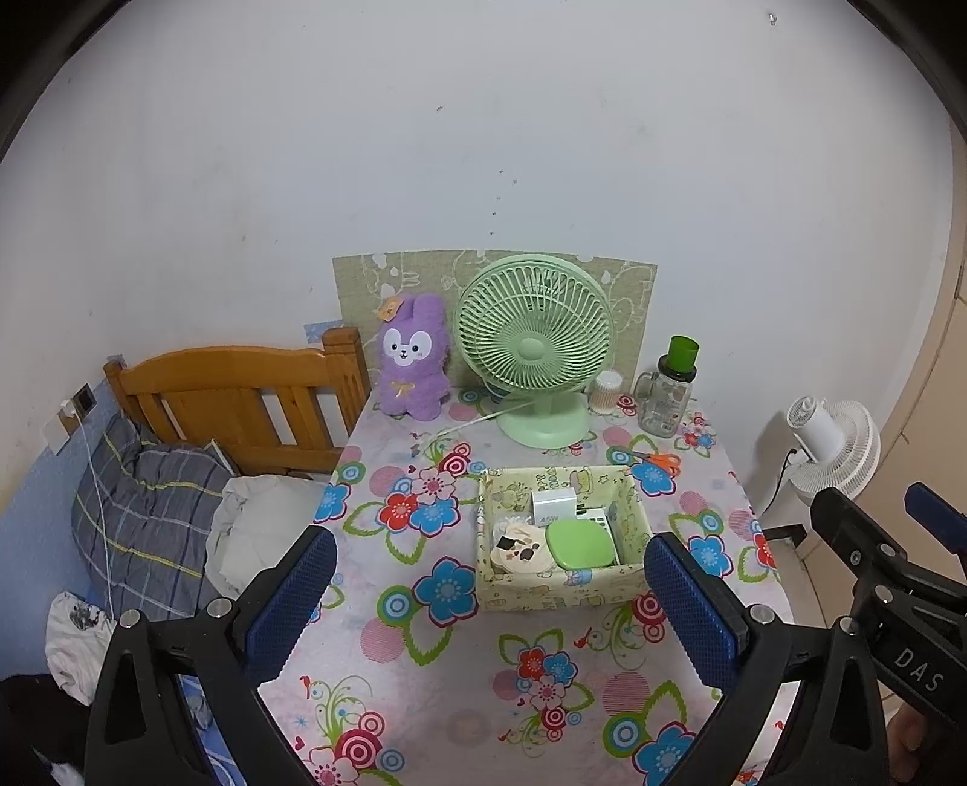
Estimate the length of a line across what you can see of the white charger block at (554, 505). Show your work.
True span ≈ 5.8 cm
Endpoints: (532, 509), (577, 503)
Span in the image = √((577 − 532)² + (509 − 503)²) = 45 px
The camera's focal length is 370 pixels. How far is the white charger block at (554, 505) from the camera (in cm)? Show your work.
Depth = focal length × true span / span in the image = 370 × 5.8 / 45 = 47.7 cm
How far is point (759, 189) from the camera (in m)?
0.451
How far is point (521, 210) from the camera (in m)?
0.547
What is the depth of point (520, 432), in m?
0.651
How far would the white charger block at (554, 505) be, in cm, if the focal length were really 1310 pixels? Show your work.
Depth = focal length × true span / span in the image = 1310 × 5.8 / 45 = 168.8 cm
